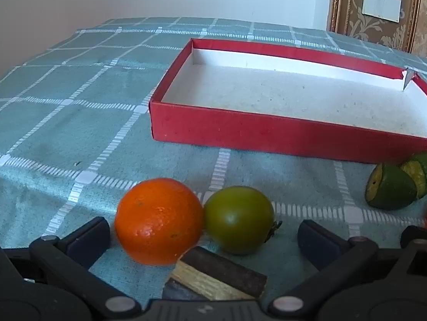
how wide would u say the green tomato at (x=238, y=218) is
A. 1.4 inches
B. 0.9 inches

A

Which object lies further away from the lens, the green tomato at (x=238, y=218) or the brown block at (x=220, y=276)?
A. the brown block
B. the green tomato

B

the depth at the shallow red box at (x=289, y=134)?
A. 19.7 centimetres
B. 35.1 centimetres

A

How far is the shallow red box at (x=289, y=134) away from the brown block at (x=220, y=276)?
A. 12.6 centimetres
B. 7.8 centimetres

A

